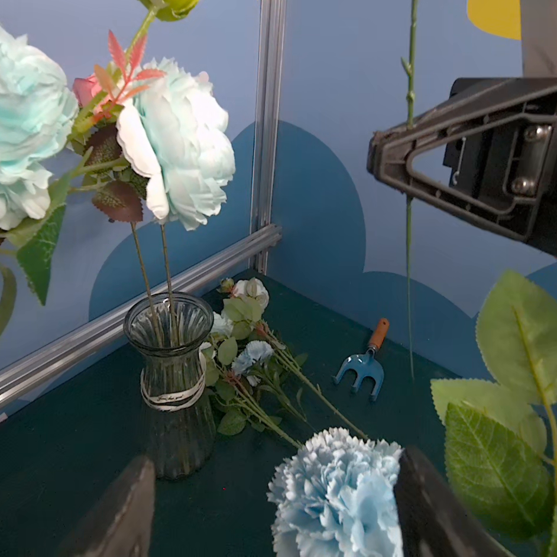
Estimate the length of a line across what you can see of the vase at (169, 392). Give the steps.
Real size ≈ 21.2 cm
Edge pixels: (167, 294), (171, 478)
Size in the image = sqrt((171 - 167)^2 + (478 - 294)^2) = 184 px
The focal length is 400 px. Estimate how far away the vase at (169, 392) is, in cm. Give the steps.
Depth = focal length * real size / size in the image = 400 * 21.2 / 184 = 46.1 cm
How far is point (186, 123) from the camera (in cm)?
16.0
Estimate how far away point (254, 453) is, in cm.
52.7
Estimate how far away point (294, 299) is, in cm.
80.3
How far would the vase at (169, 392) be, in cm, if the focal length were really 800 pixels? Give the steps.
Depth = focal length * real size / size in the image = 800 * 21.2 / 184 = 92.2 cm
